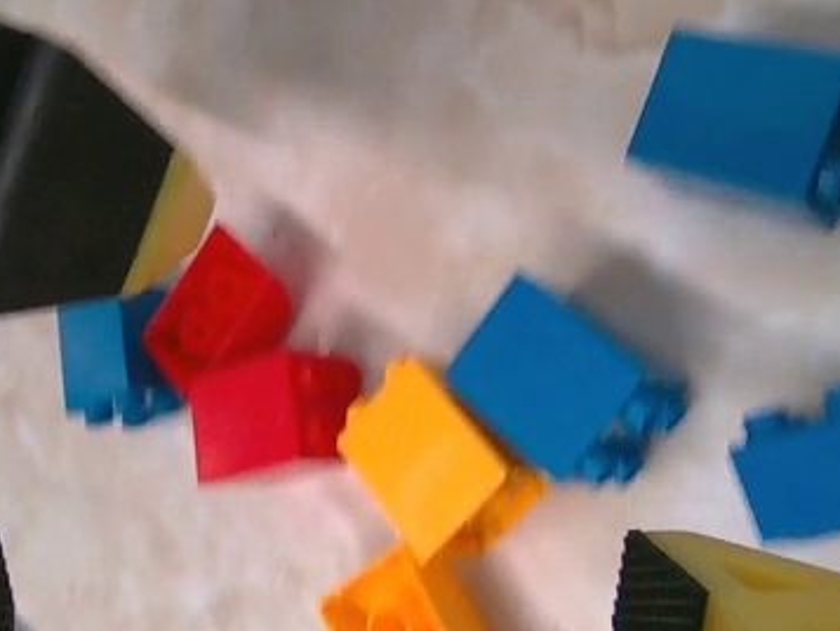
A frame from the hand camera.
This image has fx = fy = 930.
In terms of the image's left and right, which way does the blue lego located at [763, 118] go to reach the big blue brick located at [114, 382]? Left
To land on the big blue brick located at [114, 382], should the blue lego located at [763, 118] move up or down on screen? Down
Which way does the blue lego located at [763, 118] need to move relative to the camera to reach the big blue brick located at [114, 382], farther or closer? Farther
